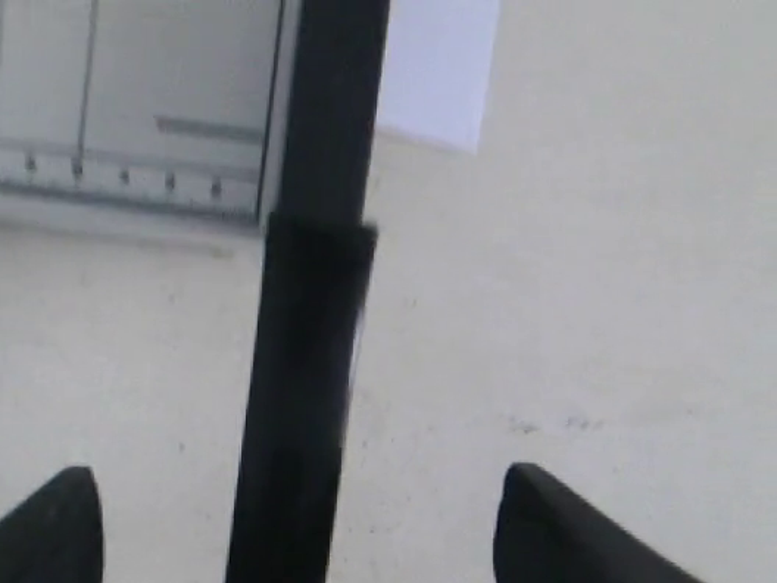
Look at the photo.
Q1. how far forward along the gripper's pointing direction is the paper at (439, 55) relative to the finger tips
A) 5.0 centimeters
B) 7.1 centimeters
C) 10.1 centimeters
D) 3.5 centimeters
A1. C)

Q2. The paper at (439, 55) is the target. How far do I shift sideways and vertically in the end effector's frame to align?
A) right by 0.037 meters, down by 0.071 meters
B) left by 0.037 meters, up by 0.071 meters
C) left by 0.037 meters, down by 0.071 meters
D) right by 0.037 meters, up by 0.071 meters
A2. D)

